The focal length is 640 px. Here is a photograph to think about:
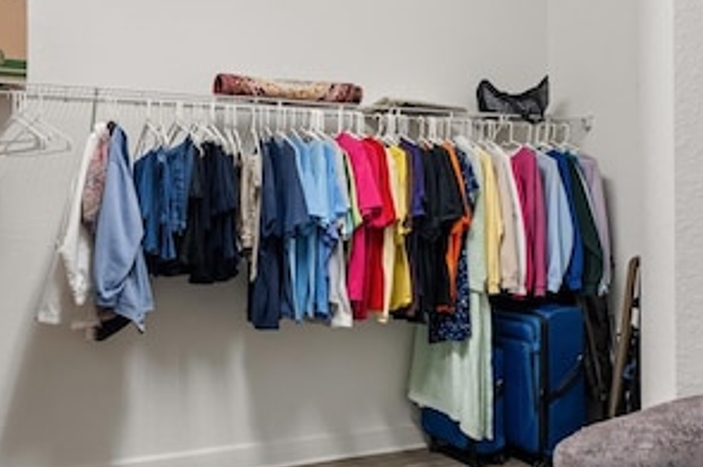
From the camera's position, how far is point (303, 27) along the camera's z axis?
3267 mm

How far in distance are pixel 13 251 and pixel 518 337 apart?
7.86 ft

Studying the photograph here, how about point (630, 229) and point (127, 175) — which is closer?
point (127, 175)

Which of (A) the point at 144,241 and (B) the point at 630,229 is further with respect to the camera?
(B) the point at 630,229

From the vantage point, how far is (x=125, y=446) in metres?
2.86

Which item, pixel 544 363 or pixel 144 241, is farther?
pixel 544 363

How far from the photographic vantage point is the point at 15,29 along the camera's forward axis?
7.75 feet

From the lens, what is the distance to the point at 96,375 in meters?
2.82

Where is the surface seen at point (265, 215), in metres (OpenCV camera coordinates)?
(-0.38, -0.08, 2.74)

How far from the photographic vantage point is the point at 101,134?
99.3 inches

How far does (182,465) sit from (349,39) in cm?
229

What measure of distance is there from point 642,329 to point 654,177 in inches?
22.6

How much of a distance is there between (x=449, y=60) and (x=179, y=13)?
1.51m

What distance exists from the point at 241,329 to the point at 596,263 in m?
1.77

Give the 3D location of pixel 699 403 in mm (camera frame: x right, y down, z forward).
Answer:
(874, 437, 1778)

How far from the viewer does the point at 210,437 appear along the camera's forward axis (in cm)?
305

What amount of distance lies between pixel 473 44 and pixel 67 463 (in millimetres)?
3018

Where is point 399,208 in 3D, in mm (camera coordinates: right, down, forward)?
(194, -112, 2942)

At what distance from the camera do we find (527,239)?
3198mm

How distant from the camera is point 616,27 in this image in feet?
11.4

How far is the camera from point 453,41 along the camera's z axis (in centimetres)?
367
